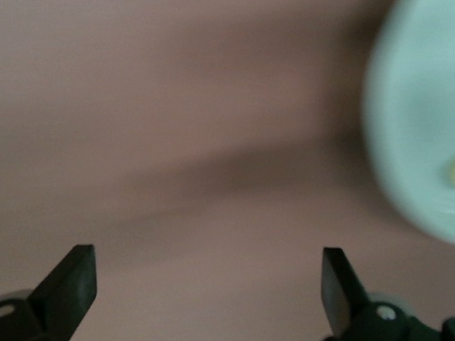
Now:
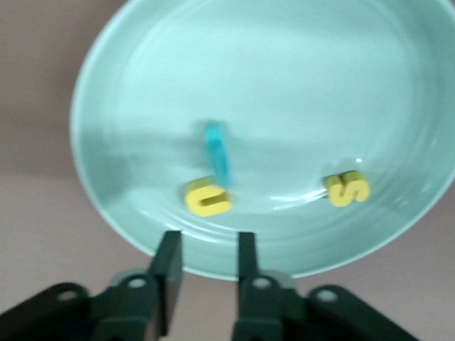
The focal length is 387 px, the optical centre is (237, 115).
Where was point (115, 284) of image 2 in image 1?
on the gripper
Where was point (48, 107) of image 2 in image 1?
[315, 130]
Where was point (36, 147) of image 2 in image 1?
[308, 172]
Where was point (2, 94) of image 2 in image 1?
[277, 130]
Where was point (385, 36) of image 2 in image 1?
out of view
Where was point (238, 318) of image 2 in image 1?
on the gripper
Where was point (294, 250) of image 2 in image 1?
out of view
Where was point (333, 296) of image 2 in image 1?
on the gripper
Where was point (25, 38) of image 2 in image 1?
[292, 72]
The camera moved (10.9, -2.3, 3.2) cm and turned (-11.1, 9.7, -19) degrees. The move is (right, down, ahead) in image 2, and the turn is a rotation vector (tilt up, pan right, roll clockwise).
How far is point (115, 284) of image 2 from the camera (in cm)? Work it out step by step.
Same point in image 1: it moves with the camera, so can't triangulate
Estimated depth ≈ 11.9 cm
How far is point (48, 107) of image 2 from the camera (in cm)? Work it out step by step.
Same point in image 1: (315, 130)
Lens distortion: small
Corrected for the turn = (315, 130) rotated by (11.1, -9.7, 19) degrees = (253, 70)
Parallax in x = 253 - 48 = 205 px
Pixels from centre = 253 - 237 = 16 px
Depth = (focal length × move right - pixels from centre × move ahead) / parallax = (387 × 10.9 - 16 × 3.2) / 205 = (4218.3 - 51.2) / 205 = 4167.1 / 205 = 20.3 cm
